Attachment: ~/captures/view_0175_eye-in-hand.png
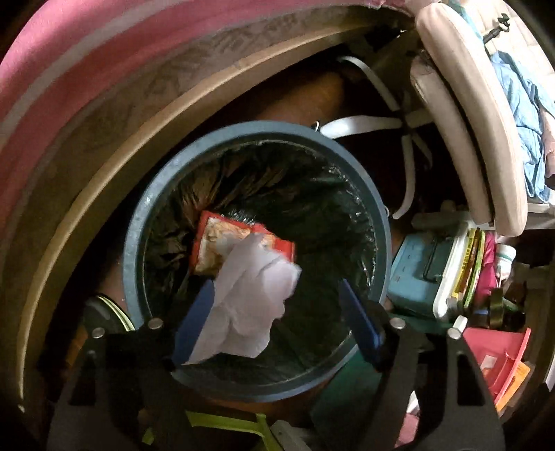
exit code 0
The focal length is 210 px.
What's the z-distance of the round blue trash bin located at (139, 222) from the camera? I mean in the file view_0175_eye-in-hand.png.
124 mm
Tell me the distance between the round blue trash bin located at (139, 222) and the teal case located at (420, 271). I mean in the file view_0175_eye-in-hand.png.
716 mm
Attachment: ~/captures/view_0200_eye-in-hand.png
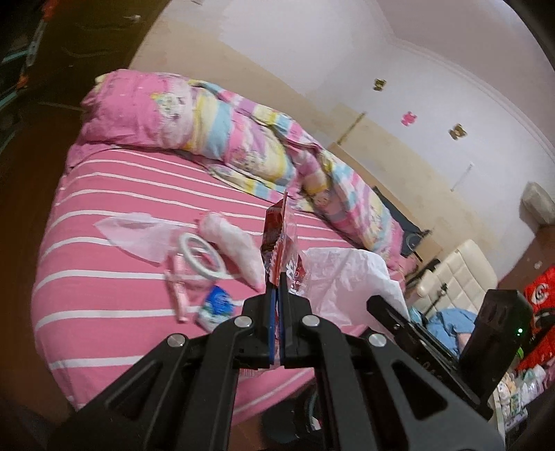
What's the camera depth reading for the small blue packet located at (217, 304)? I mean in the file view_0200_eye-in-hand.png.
318 mm
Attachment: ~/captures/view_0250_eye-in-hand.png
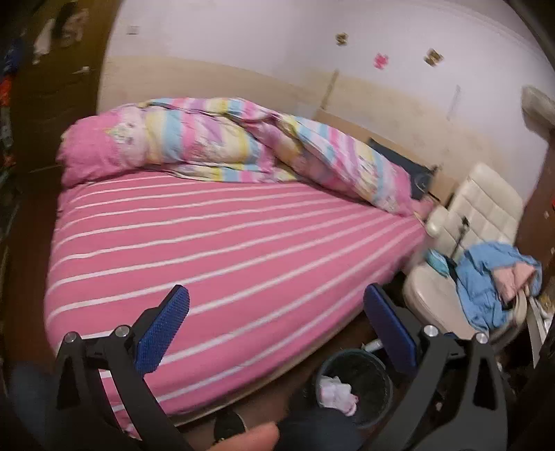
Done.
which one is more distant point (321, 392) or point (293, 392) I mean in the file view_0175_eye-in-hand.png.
Point (321, 392)
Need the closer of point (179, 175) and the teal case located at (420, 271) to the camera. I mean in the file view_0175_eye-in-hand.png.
Point (179, 175)
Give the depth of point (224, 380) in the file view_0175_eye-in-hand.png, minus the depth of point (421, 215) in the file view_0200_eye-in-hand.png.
-1396 mm
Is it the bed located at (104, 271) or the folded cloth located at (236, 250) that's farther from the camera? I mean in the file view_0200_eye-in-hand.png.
The folded cloth
